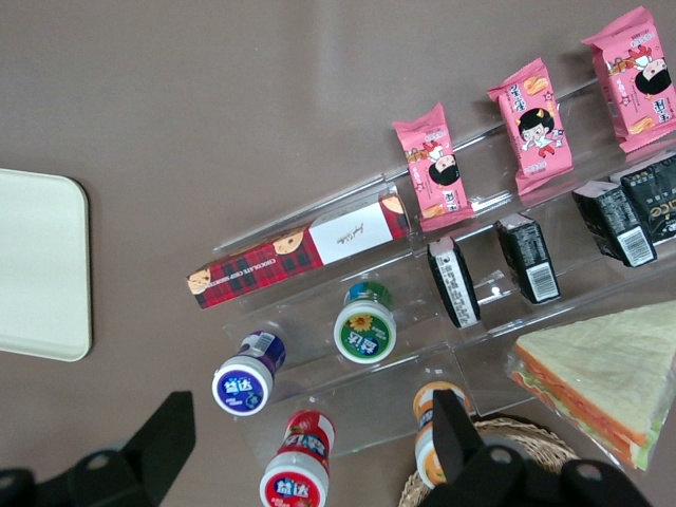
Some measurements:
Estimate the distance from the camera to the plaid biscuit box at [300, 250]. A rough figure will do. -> 406 millimetres.
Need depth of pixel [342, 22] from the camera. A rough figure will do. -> 462 millimetres.
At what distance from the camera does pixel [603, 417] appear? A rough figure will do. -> 271 millimetres.
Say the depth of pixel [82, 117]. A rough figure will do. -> 519 millimetres.
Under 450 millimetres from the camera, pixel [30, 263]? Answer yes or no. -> No.
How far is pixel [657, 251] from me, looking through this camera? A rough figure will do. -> 360 millimetres.
